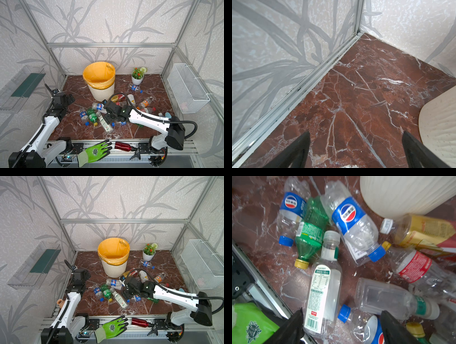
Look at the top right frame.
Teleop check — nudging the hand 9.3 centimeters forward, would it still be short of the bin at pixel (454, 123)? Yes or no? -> No
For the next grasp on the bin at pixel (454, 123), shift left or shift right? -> Right
